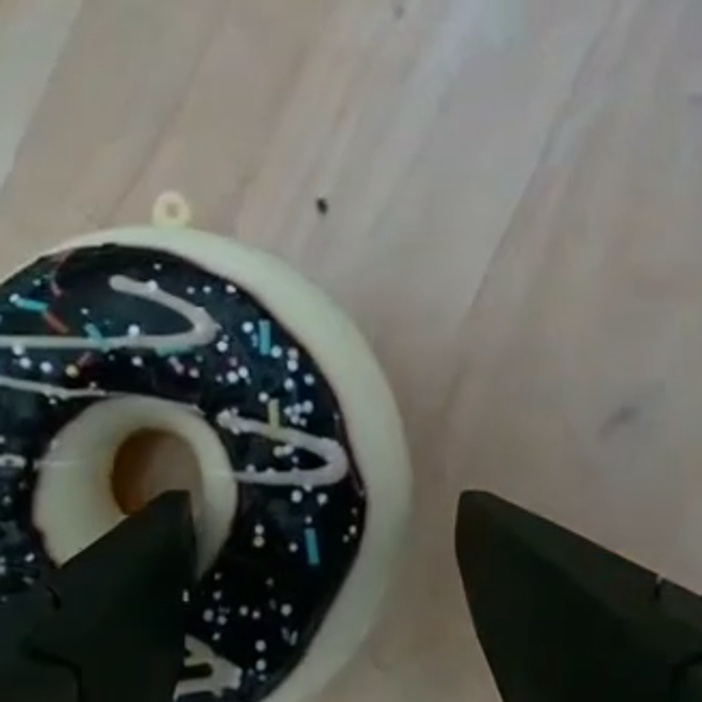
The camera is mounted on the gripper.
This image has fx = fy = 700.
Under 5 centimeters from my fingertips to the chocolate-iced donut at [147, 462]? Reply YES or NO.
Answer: YES.
